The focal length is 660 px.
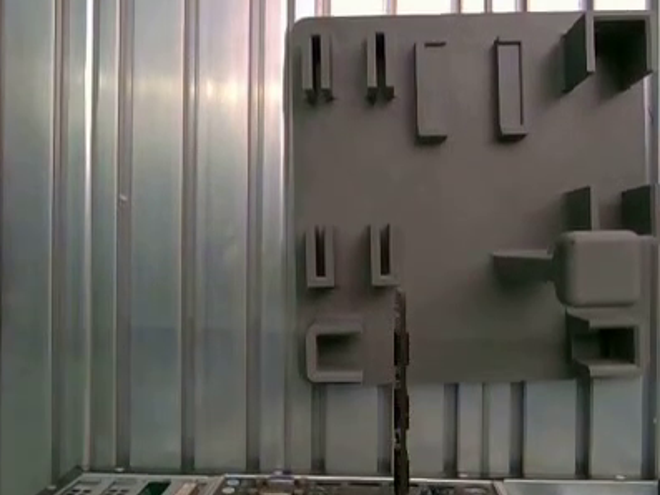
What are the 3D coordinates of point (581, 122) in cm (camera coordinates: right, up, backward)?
(14.8, 7.4, -38.1)

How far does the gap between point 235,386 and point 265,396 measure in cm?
1.9

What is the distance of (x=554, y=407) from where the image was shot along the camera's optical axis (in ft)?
1.261

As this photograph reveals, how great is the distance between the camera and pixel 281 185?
0.396 m

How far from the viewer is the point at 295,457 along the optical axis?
1.291ft

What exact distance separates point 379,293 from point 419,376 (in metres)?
0.054

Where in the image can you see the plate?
(469,200)

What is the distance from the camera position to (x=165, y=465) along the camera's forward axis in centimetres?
39.7

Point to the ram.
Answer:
(398, 401)

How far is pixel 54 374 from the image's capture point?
404 mm

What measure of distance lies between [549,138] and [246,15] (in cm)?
19.5

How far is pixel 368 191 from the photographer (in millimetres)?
388

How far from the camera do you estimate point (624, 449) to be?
38.1 centimetres

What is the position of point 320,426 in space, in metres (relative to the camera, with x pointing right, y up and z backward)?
(-0.006, -0.107, -0.394)

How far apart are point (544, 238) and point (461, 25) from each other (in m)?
0.134

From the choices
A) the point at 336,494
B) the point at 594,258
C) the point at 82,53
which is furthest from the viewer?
the point at 82,53

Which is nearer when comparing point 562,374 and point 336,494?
point 336,494

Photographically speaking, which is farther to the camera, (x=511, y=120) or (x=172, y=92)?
(x=172, y=92)

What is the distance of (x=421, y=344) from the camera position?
0.385 metres
